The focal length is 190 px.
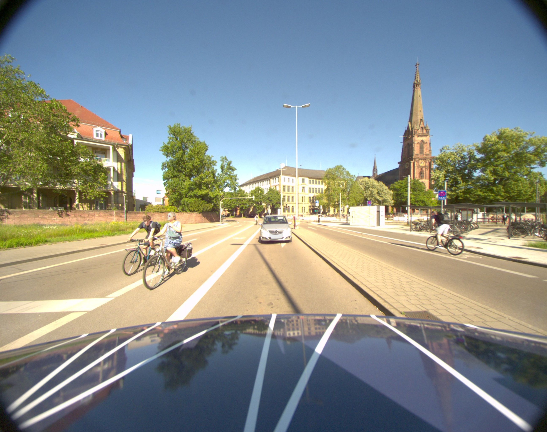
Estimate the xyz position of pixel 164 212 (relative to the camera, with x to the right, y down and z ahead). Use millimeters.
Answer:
(-18423, -1018, 32150)

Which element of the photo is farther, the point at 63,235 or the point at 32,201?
the point at 32,201

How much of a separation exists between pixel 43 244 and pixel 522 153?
71.8 meters

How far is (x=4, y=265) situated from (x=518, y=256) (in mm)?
19281

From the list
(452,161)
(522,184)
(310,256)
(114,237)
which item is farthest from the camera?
(452,161)

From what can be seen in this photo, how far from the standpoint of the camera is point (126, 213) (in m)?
28.1

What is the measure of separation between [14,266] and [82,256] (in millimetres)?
2008

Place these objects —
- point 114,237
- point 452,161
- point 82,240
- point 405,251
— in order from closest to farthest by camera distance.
point 405,251 < point 82,240 < point 114,237 < point 452,161

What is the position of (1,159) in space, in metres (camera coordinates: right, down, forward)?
(-28.52, -6.09, 20.05)

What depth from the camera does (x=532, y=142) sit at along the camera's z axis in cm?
3683

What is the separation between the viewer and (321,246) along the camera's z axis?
30.3 ft

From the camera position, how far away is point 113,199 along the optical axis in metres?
34.6

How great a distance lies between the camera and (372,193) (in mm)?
73521

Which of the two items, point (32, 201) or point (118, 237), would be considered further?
point (32, 201)

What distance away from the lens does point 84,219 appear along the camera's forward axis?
82.6 feet

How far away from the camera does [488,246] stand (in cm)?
1021

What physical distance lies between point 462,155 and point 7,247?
243 ft

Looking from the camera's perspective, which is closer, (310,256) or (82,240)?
(310,256)

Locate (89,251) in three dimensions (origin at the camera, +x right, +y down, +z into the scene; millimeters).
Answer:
(-9400, 1697, 9734)

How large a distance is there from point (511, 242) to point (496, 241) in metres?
0.61

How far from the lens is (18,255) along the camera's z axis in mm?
8491

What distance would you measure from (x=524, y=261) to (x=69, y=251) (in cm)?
1877

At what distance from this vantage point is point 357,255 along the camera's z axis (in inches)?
300
